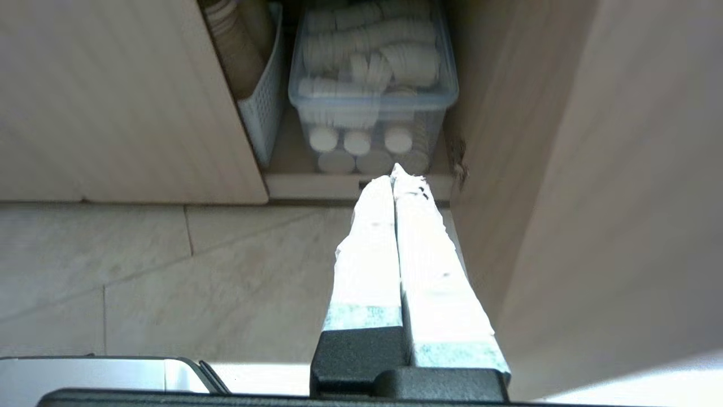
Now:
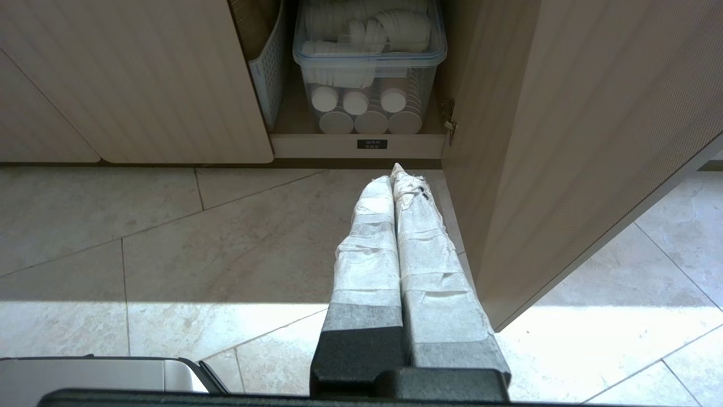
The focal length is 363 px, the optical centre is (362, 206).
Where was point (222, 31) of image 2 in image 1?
[209, 77]
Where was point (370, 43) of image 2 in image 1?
[373, 82]
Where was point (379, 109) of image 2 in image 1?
[383, 149]
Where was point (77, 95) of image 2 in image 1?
[53, 139]
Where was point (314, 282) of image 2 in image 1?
[311, 341]
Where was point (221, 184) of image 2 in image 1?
[213, 225]
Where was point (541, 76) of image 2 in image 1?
[577, 154]
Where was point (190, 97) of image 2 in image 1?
[176, 141]
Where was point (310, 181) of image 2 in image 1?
[308, 222]
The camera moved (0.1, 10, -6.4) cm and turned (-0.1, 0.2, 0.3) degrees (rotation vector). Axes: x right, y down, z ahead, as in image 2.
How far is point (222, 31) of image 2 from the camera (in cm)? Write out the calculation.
In image 1: (209, 77)
Lens distortion: small
Without the rotation = (209, 77) rotated by (0.1, -0.2, -0.3) degrees = (207, 77)
Shift in y = 77 - 31 = 46 px
Pixels from centre = 77 - 206 = -129 px
Depth = (focal length × move down - pixels from centre × move ahead) / shift = (363 × 10 - (-129) × (-6.4)) / 46 = (3630 - 825.6) / 46 = 2804.4 / 46 = 61.0 cm
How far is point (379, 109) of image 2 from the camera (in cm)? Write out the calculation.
In image 1: (383, 149)
Lens distortion: small
Without the rotation = (383, 149) rotated by (0.1, -0.2, -0.3) degrees = (381, 148)
Shift in y = 148 - 109 = 39 px
Pixels from centre = 148 - 206 = -58 px
Depth = (focal length × move down - pixels from centre × move ahead) / shift = (363 × 10 - (-58) × (-6.4)) / 39 = (3630 - 371.2) / 39 = 3258.8 / 39 = 83.6 cm
